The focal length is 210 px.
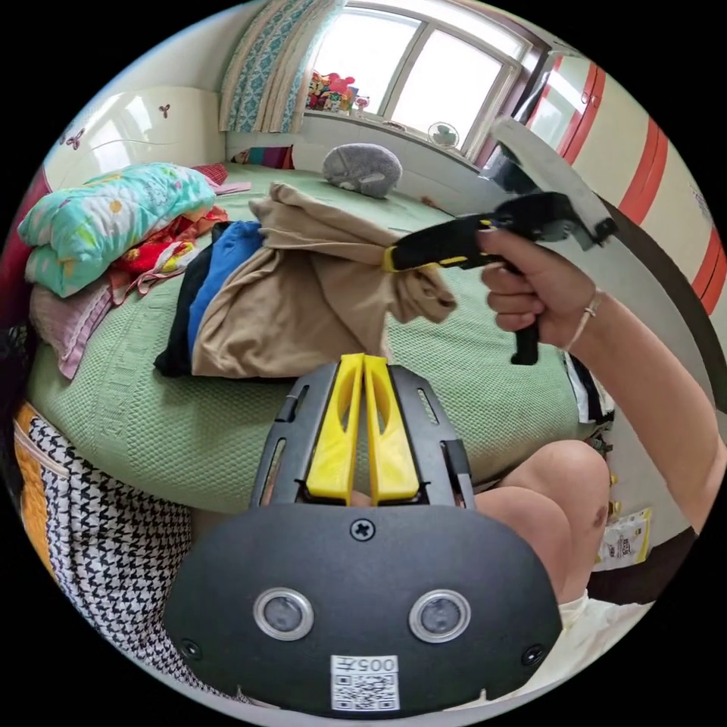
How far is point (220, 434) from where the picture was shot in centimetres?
21.8

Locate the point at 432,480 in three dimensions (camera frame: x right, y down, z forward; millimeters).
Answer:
(23, 38, 65)

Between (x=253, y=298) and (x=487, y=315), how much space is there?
560 mm

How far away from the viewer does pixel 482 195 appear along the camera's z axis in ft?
4.436

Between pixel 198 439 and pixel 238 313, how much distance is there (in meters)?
0.163

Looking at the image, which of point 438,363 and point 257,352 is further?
point 438,363

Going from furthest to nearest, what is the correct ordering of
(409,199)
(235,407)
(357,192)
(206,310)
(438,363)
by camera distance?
(409,199) > (357,192) > (438,363) > (235,407) > (206,310)

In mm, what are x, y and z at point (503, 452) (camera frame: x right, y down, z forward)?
(264, 162, 338)

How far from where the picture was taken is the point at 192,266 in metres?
0.262

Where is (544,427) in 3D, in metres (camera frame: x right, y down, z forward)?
(0.418, 0.139, 0.379)

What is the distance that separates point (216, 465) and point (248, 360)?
137 millimetres

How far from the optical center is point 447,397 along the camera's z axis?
1.107ft

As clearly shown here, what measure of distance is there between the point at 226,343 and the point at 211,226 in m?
0.497

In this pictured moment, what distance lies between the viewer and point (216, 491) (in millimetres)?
201

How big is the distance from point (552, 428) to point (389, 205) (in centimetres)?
128.1

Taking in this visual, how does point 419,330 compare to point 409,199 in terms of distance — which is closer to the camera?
point 419,330

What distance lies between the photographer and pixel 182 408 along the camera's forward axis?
0.212 meters

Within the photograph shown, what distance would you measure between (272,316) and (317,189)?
3.486 feet

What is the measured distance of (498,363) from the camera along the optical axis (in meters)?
0.428

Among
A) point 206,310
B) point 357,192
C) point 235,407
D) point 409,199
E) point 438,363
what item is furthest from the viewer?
point 409,199

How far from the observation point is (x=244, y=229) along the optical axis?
29.3cm

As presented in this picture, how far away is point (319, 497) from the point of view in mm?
62

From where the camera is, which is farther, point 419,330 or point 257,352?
point 419,330
